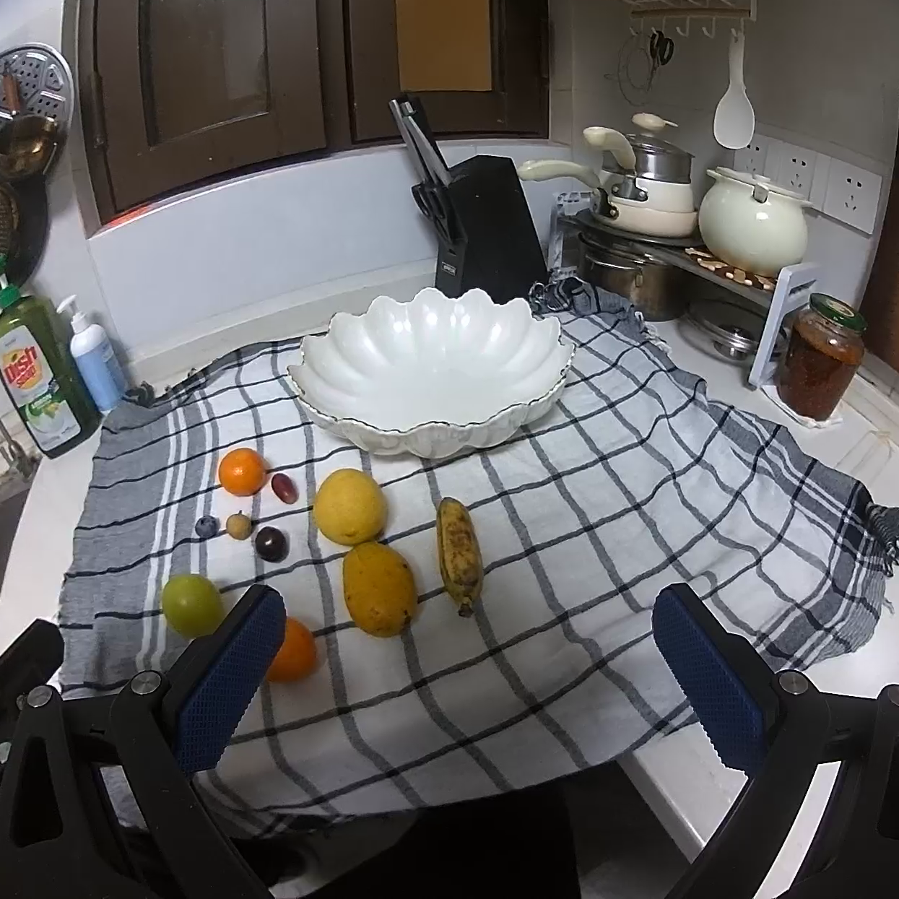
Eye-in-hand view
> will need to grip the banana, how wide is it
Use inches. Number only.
1.2
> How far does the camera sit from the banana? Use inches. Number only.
12.0
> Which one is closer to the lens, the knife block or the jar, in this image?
jar
